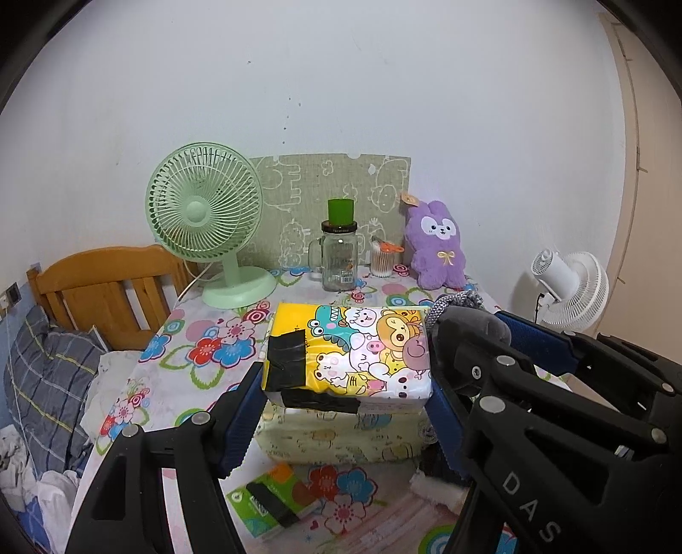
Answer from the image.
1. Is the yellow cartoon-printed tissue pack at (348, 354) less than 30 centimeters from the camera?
yes
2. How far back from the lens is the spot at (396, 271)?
roughly 65.4 centimeters
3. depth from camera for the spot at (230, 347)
roughly 39.9 centimeters
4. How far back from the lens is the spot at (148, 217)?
roughly 35.4 centimeters
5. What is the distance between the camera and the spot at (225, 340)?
roughly 41.3 centimeters
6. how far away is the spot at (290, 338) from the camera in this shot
roughly 11.8 centimeters
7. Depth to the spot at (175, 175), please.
roughly 32.2 centimeters
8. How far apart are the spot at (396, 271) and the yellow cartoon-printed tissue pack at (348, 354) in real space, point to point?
roughly 56.4 centimeters
